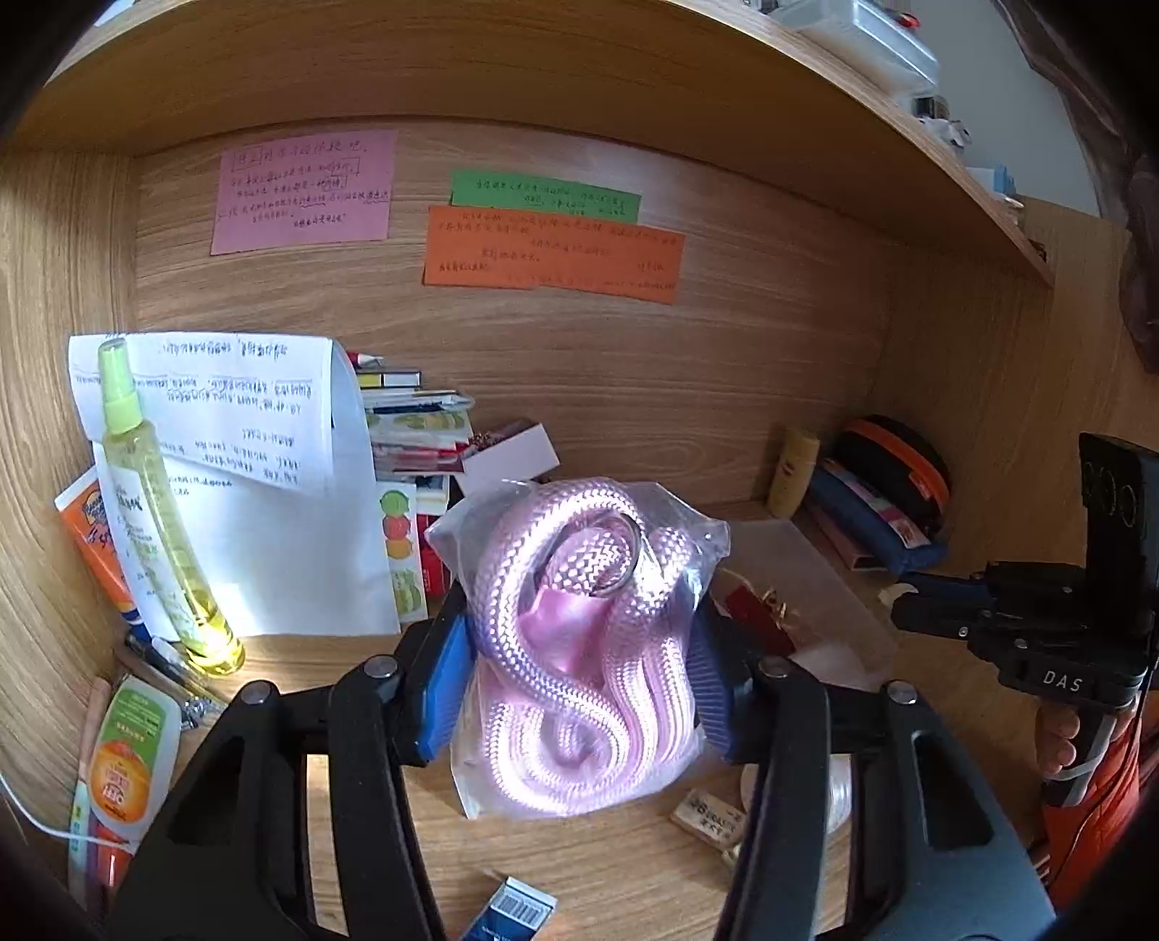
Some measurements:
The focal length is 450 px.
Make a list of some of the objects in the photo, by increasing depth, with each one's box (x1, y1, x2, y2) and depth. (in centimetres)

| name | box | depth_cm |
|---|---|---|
| white handwritten paper | [69, 333, 332, 492] | 14.9 |
| white handwritten paper | [70, 334, 399, 640] | 22.4 |
| pink sticky note | [211, 130, 397, 255] | 23.7 |
| green sticky note | [451, 170, 640, 224] | 27.3 |
| orange sticky note | [424, 206, 685, 303] | 29.7 |
| clear plastic container | [721, 519, 896, 691] | 30.5 |
| yellow bottle | [766, 428, 820, 519] | 44.5 |

